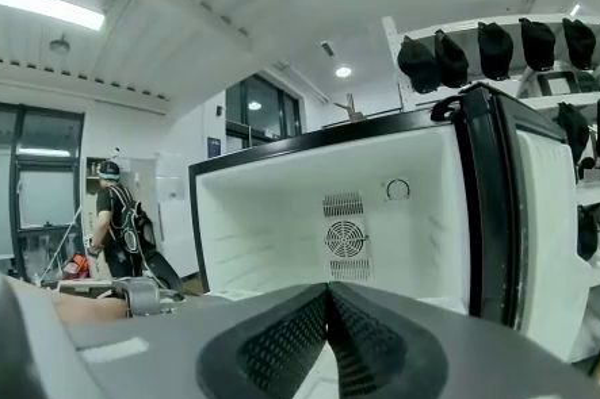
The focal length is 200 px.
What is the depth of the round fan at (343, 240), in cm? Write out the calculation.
Actual span ≈ 9.1 cm
Opposite edges: (336, 256), (353, 223)
Span in the image = √((353 - 336)² + (256 - 223)²) = 37 px
Distance = focal length · actual span / span in the image = 200 · 9.1 / 37 = 49.2 cm
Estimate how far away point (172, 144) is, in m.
3.016
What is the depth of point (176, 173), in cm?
287.6
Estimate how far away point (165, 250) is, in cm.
241.1
